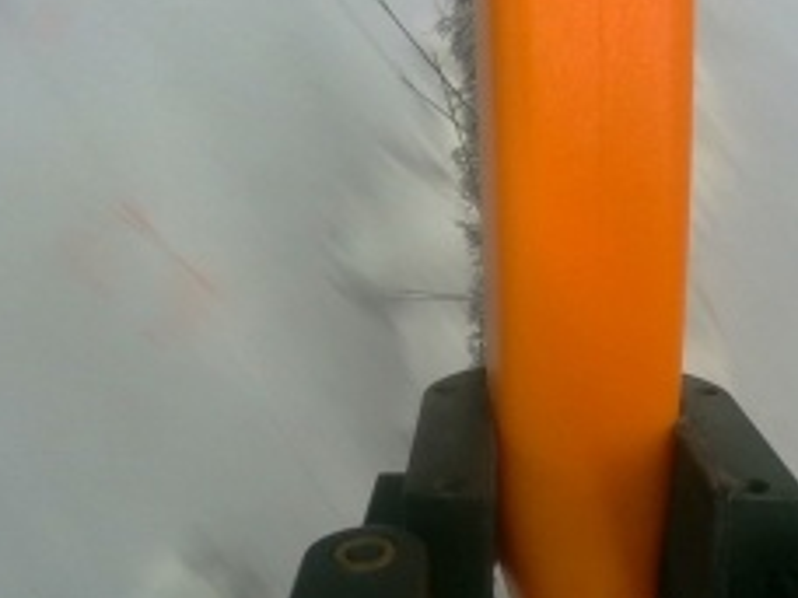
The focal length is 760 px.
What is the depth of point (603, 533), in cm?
8.9
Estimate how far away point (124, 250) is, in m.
0.23
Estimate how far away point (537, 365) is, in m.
0.09
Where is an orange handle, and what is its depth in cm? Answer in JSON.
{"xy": [582, 33], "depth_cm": 7.9}
